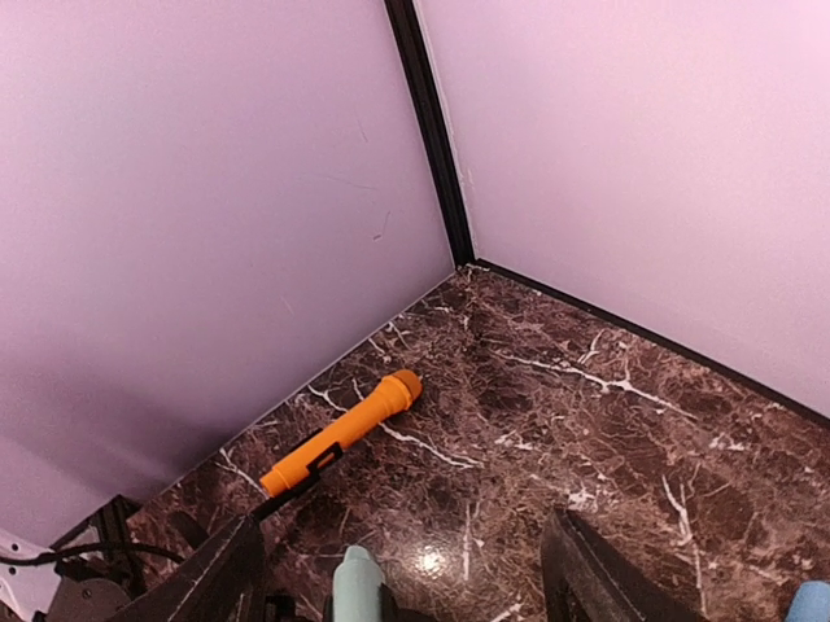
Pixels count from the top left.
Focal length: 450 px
Given the gripper's current pointing direction, how far ahead of the fingertips is the orange microphone located at (x=398, y=389)?
1: 380 millimetres 2: 189 millimetres 3: 268 millimetres 4: 538 millimetres
1
Exercise: find the lateral displacement from the fingertips to the orange microphone located at (x=398, y=389). Measure in mm.
7 millimetres to the left
